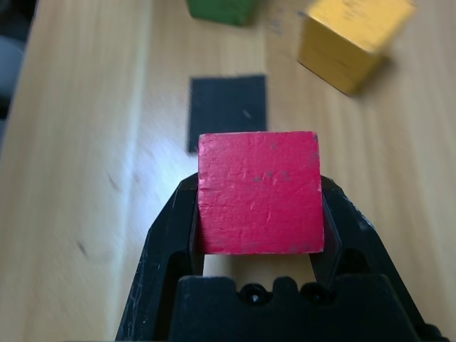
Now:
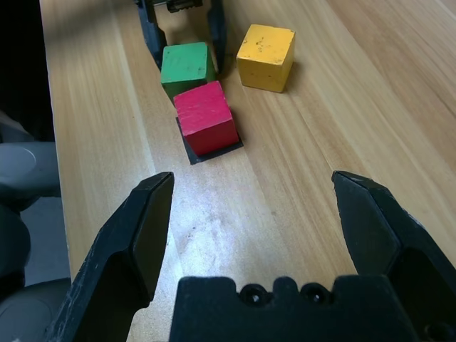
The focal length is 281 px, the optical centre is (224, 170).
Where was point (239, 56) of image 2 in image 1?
[310, 14]
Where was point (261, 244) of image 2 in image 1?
hidden
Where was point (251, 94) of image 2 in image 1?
[306, 82]
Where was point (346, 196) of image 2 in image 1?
on the gripper
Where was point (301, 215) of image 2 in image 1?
hidden
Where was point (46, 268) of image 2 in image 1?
hidden
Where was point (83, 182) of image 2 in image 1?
[41, 124]
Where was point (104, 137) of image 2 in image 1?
[89, 73]
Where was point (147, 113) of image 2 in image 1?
[156, 60]
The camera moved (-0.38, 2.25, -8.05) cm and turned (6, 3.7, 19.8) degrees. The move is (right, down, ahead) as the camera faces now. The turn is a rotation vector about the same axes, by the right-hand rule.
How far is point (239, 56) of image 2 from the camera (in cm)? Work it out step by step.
In image 1: (310, 14)
Lens distortion: small
Corrected for the turn = (310, 14) rotated by (-6, -3.7, -19.8) degrees = (238, 36)
Disparity in y = 36 - 56 = -20 px
Pixels from centre = 36 - 170 = -134 px
Depth = (focal length * move down - pixels from centre * move ahead) / disparity = (281 * 2.25 - (-134) * (-8.05)) / (-20) = (632.25 - 1078.7) / (-20) = -446.45 / (-20) = 22.3 cm
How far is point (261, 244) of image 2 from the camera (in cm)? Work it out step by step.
In image 1: hidden, so can't triangulate
Estimated depth ≈ 21.3 cm
